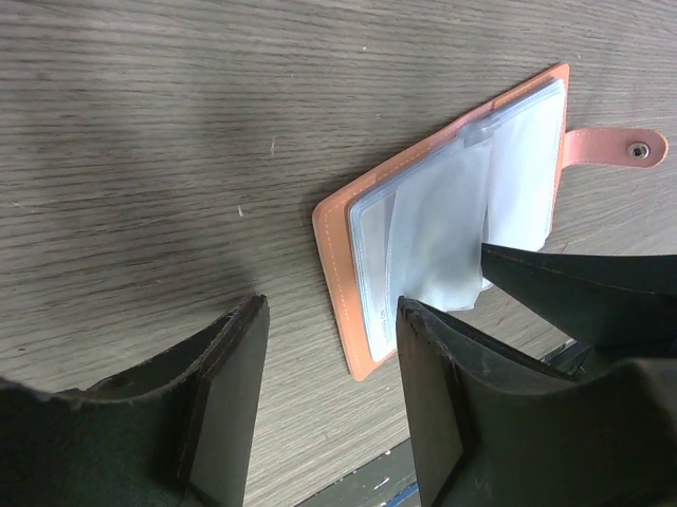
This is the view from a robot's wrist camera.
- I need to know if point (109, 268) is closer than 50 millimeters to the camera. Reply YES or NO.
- NO
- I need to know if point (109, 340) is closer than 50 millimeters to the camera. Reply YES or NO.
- NO
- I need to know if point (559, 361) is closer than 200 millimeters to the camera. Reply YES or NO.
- NO
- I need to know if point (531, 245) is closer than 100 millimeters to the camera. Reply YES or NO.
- NO
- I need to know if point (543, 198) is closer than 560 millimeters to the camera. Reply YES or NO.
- YES
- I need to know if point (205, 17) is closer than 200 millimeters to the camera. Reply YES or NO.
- YES
